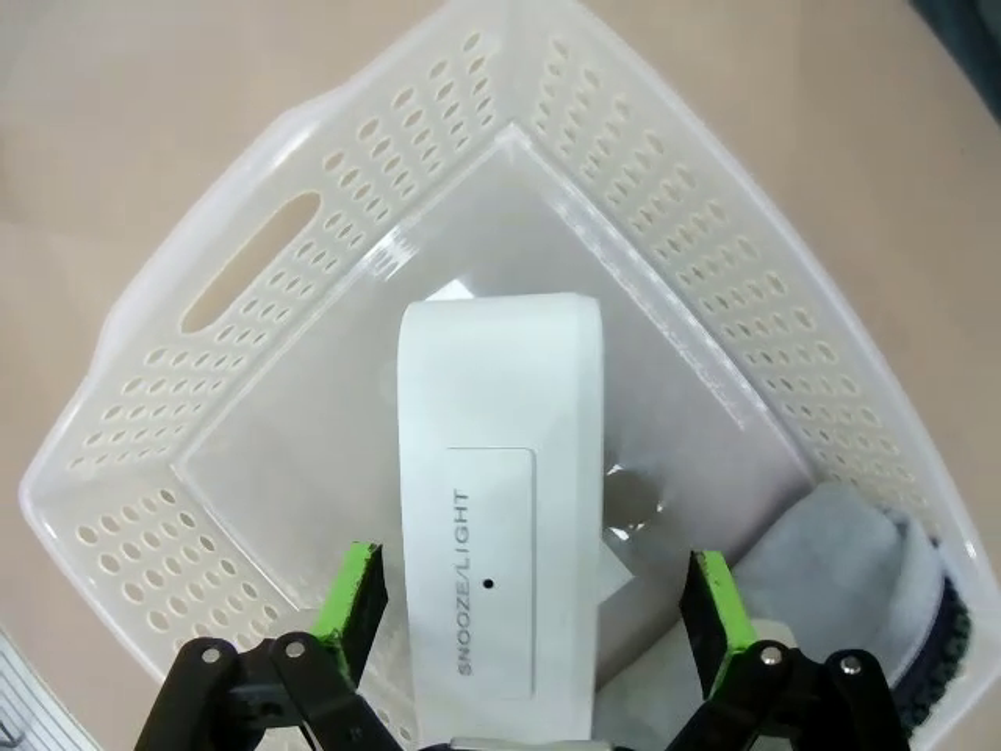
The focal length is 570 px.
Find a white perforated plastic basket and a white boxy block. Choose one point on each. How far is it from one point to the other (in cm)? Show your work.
White perforated plastic basket: at (659, 205), depth ~ 15.5 cm
White boxy block: at (498, 515), depth ~ 13.3 cm
Difference in the image plane ~ 9.6 cm
Depth difference = 15.5 - 13.3 = 2.2 cm
Straight-line distance = sqrt(difference in the image plane**2 + depth difference**2) = sqrt(9.6**2 + 2.2**2) = 9.8 cm
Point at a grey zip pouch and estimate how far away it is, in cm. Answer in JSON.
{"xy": [853, 579], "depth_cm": 14.1}
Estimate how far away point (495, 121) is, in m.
0.183
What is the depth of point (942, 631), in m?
0.113
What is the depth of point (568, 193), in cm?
19.7
